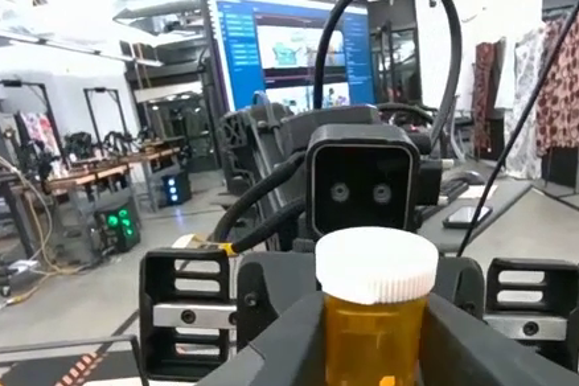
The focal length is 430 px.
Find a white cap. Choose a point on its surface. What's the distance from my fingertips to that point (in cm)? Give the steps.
Where the fingertips would meet: at (367, 317), depth: about 11.0 cm
White cap: at (374, 262), depth: about 8.5 cm
Ahead = object depth - fingertip depth = 8.5 - 11.0 = -2.5 cm
Right of the fingertips: about -0.1 cm
Down from the fingertips: about -1.5 cm
Straight-line distance = sqrt(ahead^2 + right^2 + down^2) = sqrt((-2.5)^2 + (-0.1)^2 + (-1.5)^2) = 2.9 cm
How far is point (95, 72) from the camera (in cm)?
499.6
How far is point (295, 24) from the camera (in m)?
1.312
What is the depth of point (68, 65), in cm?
478.3
